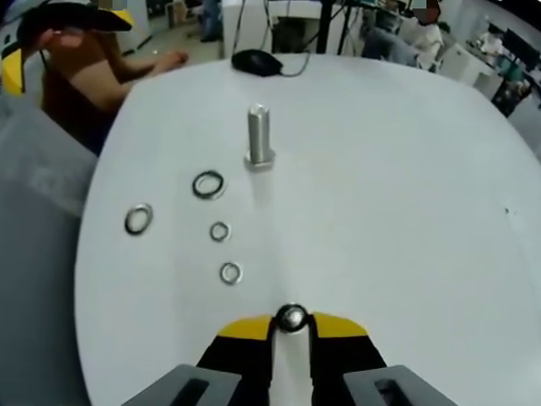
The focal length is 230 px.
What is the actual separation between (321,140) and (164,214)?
19.6 cm

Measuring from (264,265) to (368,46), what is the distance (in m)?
2.207

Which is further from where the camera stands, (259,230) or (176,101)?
(176,101)

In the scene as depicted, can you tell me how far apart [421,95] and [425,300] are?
439 mm

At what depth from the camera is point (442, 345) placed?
12.7 cm

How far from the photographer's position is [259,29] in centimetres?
149.2

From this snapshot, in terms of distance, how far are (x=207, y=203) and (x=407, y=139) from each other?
28.3 centimetres

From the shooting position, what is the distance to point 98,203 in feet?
0.701

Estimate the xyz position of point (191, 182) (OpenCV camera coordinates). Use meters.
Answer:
(-0.083, -0.022, 0.225)

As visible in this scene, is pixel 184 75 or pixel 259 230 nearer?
pixel 259 230

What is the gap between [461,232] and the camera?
191mm

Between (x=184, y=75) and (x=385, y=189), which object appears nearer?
(x=385, y=189)

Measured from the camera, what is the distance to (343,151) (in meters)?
0.252

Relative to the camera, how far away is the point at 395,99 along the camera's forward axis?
345mm

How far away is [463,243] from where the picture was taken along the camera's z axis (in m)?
0.183

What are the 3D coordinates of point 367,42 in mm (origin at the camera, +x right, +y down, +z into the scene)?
(846, -1481, 1527)

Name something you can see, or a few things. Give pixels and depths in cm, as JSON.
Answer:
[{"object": "large steel bolt", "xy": [258, 136], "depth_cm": 20.0}, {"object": "small bolt", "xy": [293, 317], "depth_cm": 11.9}]

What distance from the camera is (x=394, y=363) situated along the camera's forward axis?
126 mm
